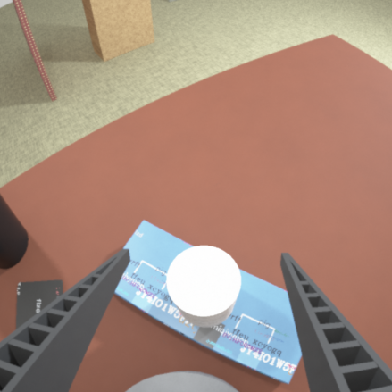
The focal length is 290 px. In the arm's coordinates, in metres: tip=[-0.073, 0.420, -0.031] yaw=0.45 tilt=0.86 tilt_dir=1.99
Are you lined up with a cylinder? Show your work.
Cylinder: at (203, 285)
Going straight down, the gripper lands at: (205, 283)
Gap right in the picture ≈ -0.001 m
Gap up in the picture ≈ 0.000 m
Picture right, in the arm's axes = (cos(yaw), sin(yaw)) = (cos(0.45), sin(0.45)) = (0.900, 0.435)
Picture up, in the arm's axes = (-sin(yaw), cos(yaw)) = (-0.435, 0.900)
Move = gap right × picture right + gap up × picture up = -0.001 × (0.900, 0.435) + 0.000 × (-0.435, 0.900) = (-0.001, 0.000) m
Goal = tip + move = (-0.073, 0.420) + (-0.001, 0.000) = (-0.074, 0.420) m
Length of the move = √((-0.001)² + 0.000²) = 0.001 m
Lined up (within 0.02 m)? 0.001 < 0.02, so yes
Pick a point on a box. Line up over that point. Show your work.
Box: at (237, 337)
Going straight down, the gripper lands at: (205, 283)
Gap right in the picture ≈ 0.024 m
Gap up in the picture ≈ -0.027 m
Picture right, in the arm's axes = (cos(yaw), sin(yaw)) = (cos(0.45), sin(0.45)) = (0.900, 0.435)
Picture up, in the arm's axes = (-sin(yaw), cos(yaw)) = (-0.435, 0.900)
Move = gap right × picture right + gap up × picture up = 0.024 × (0.900, 0.435) + (-0.027) × (-0.435, 0.900) = (0.033, -0.014) m
Goal = tip + move = (-0.073, 0.420) + (0.033, -0.014) = (-0.040, 0.406) m
Length of the move = √(0.033² + (-0.014)²) = 0.036 m
Lined up before moving (within 0.02 m)? 0.036 ≥ 0.02, so no
